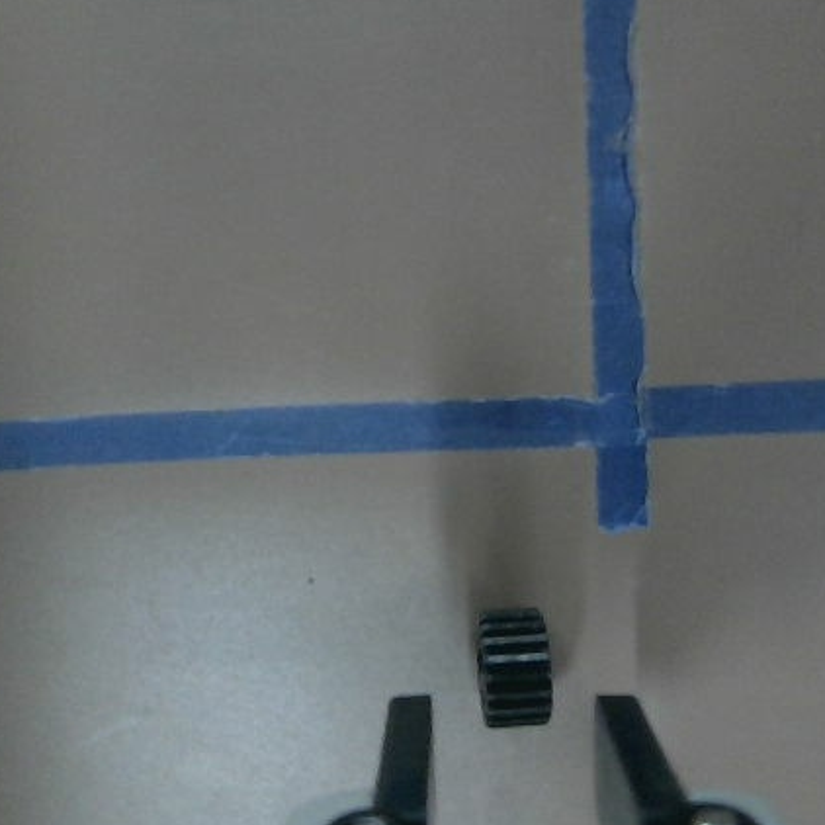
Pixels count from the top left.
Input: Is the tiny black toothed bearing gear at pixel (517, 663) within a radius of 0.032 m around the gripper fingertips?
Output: Yes
